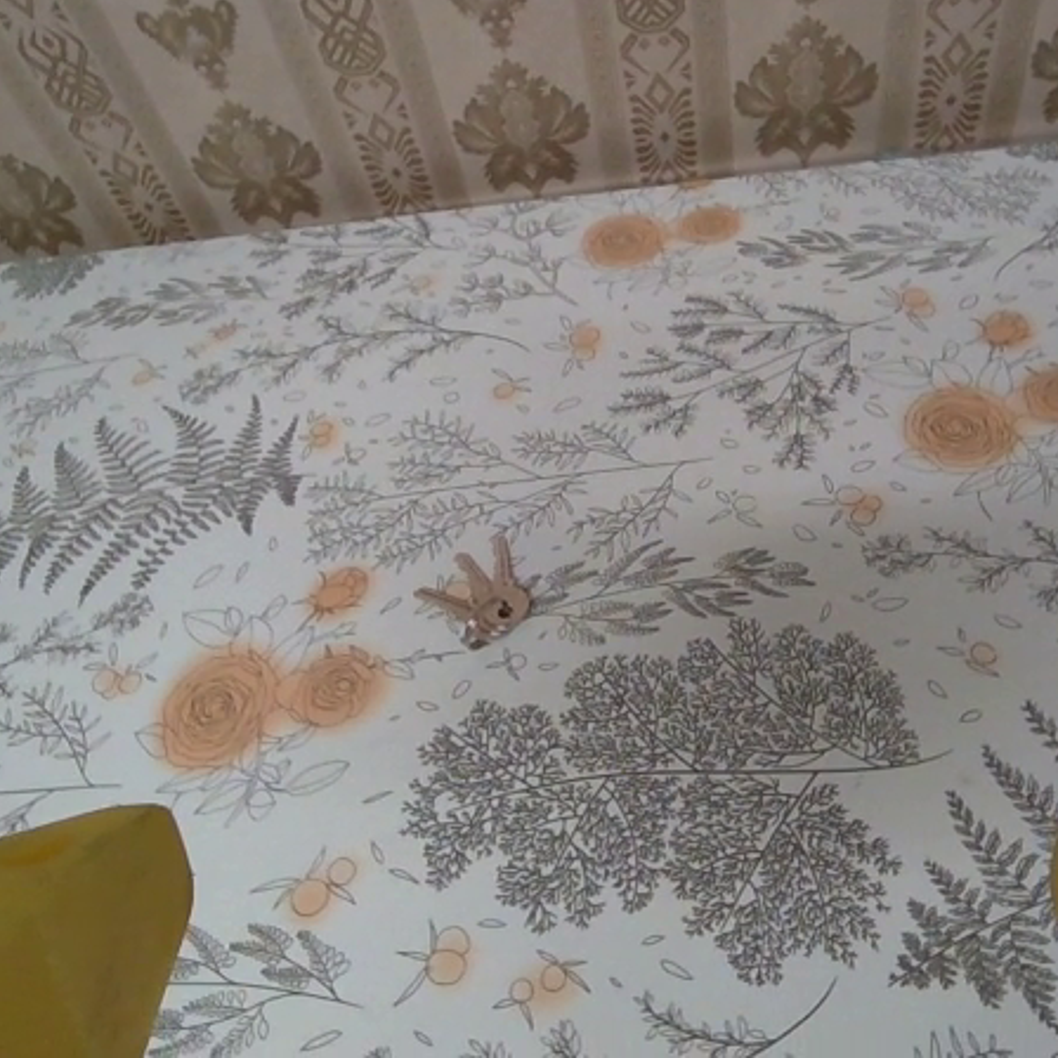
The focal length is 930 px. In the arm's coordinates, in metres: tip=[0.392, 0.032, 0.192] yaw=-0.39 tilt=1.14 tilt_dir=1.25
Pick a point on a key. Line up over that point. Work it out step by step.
Key: pixel (480, 605)
Going straight down, the gripper lands: below the picture
Error right in the picture ≈ -0.070 m
Error up in the picture ≈ 0.142 m
Picture right, in the arm's axes = (cos(yaw), sin(yaw)) = (cos(-0.39), sin(-0.39)) = (0.925, -0.380)
Picture up, in the arm's axes = (-sin(yaw), cos(yaw)) = (0.380, 0.925)
Move = error right · picture right + error up · picture up = -0.070 · (0.925, -0.380) + 0.142 · (0.380, 0.925) = (-0.011, 0.158) m
New position = tip + move = (0.392, 0.032) + (-0.011, 0.158) = (0.381, 0.190) m
Distance to move = √((-0.011)² + 0.158²) = 0.158 m
Already lined up (within 0.02 m)? 0.158 ≥ 0.02, so no
